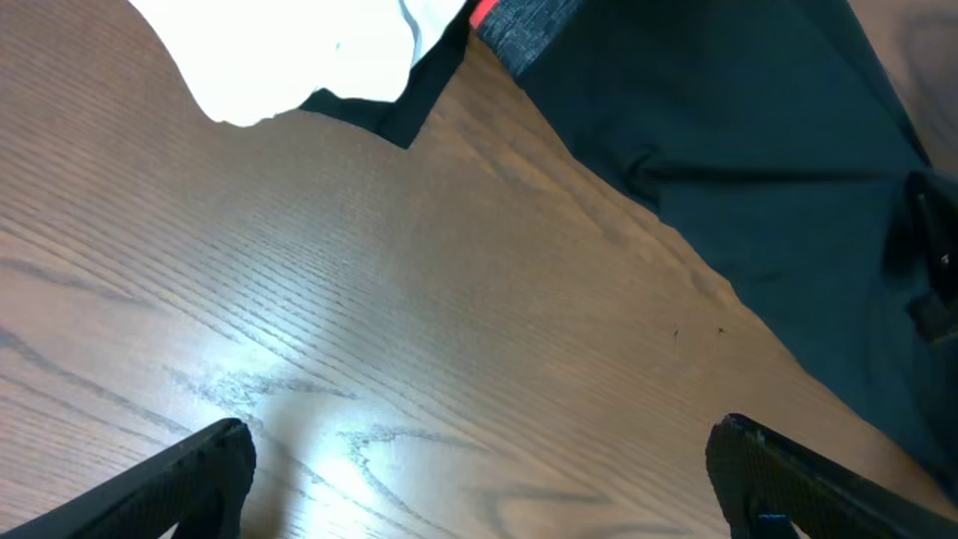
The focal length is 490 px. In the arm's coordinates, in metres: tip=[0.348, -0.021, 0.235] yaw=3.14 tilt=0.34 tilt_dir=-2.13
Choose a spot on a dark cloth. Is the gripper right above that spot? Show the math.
Dark cloth: at (394, 120)
Going straight down, the gripper lands at: (416, 260)
Error right in the picture ~ -0.013 m
Error up in the picture ~ 0.089 m
Picture right, in the arm's axes = (cos(yaw), sin(yaw)) = (cos(3.14), sin(3.14)) = (-1.000, 0.002)
Picture up, in the arm's axes = (-sin(yaw), cos(yaw)) = (-0.002, -1.000)
Move = error right * picture right + error up * picture up = -0.013 * (-1.000, 0.002) + 0.089 * (-0.002, -1.000) = (0.013, -0.089) m
Goal = tip + move = (0.348, -0.021) + (0.013, -0.089) = (0.361, -0.110) m
Length of the move = sqrt(0.013**2 + (-0.089)**2) = 0.090 m
Lined up (within 0.02 m)? 0.090 >= 0.02, so no
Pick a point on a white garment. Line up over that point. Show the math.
White garment: at (261, 51)
Going straight down, the gripper lands at: (416, 260)
Error right in the picture ~ -0.081 m
Error up in the picture ~ 0.118 m
Picture right, in the arm's axes = (cos(yaw), sin(yaw)) = (cos(3.14), sin(3.14)) = (-1.000, 0.002)
Picture up, in the arm's axes = (-sin(yaw), cos(yaw)) = (-0.002, -1.000)
Move = error right * picture right + error up * picture up = -0.081 * (-1.000, 0.002) + 0.118 * (-0.002, -1.000) = (0.081, -0.118) m
Goal = tip + move = (0.348, -0.021) + (0.081, -0.118) = (0.429, -0.139) m
Length of the move = sqrt(0.081**2 + (-0.118)**2) = 0.143 m
Lined up to begin with (within 0.02 m)? 0.143 >= 0.02, so no
